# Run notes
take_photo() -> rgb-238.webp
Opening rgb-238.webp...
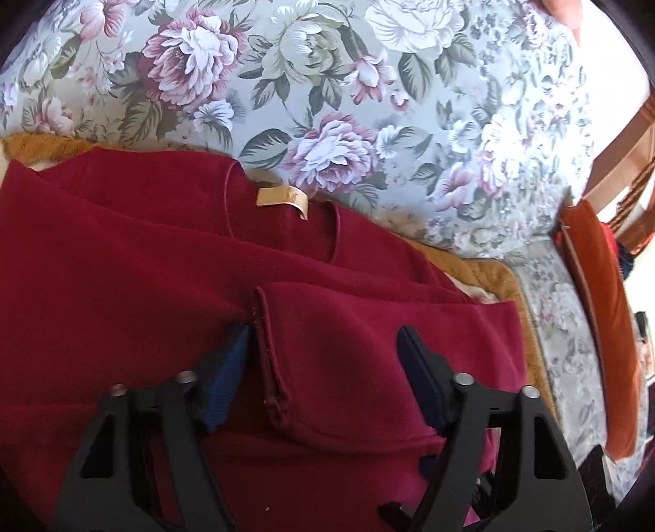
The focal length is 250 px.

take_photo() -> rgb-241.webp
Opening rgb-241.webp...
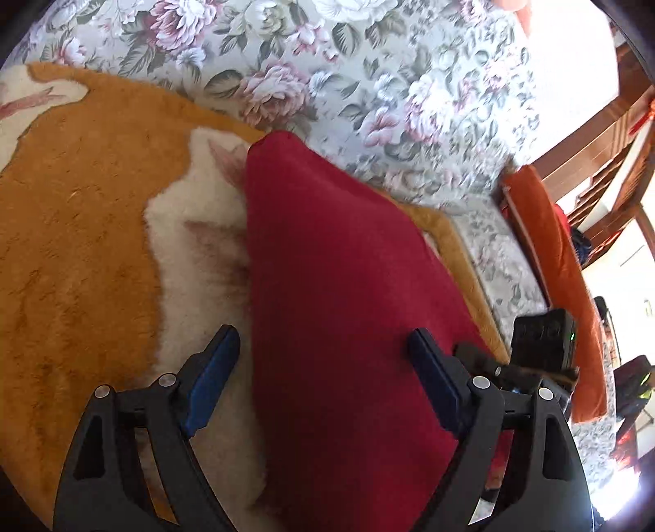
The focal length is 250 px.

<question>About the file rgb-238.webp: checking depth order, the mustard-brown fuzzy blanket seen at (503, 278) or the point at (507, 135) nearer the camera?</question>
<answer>The point at (507, 135) is nearer.</answer>
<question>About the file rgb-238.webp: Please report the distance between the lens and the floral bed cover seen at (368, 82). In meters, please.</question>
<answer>That's 0.171 m.</answer>
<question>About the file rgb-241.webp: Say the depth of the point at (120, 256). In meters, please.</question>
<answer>0.088 m from the camera.</answer>
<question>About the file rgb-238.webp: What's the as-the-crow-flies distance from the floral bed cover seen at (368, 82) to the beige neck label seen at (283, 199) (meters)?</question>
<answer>~0.128 m</answer>
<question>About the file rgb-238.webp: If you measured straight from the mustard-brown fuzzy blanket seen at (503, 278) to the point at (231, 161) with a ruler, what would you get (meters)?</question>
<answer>Roughly 0.423 m.</answer>
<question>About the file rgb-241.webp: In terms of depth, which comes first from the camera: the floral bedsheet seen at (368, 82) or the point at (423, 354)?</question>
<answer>It looks like the point at (423, 354) is nearer.</answer>
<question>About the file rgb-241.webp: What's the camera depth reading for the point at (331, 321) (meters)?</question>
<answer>About 0.103 m.</answer>
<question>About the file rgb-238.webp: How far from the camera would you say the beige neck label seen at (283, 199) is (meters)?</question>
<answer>Depth: 0.187 m.</answer>
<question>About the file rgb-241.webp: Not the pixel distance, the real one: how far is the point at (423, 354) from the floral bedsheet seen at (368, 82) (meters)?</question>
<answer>I'd say 0.329 m.</answer>
